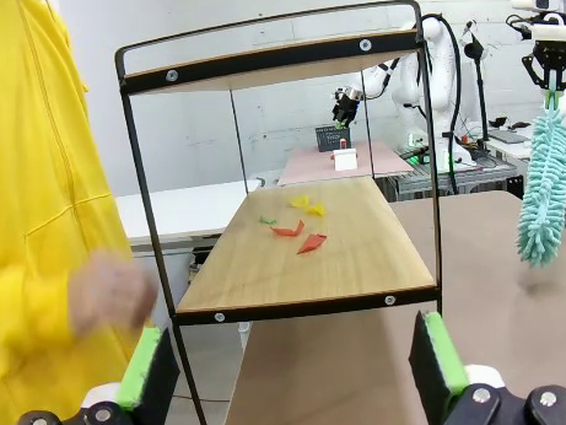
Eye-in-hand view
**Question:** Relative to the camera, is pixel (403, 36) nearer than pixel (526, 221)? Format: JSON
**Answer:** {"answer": true}

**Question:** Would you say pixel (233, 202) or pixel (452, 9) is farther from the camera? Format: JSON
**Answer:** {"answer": "pixel (452, 9)"}

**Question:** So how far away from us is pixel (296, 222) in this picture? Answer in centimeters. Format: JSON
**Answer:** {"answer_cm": 50.9}

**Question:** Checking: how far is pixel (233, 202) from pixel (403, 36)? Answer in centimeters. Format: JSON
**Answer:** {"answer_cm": 114.1}

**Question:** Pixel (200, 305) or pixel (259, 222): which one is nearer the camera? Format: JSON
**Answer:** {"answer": "pixel (200, 305)"}

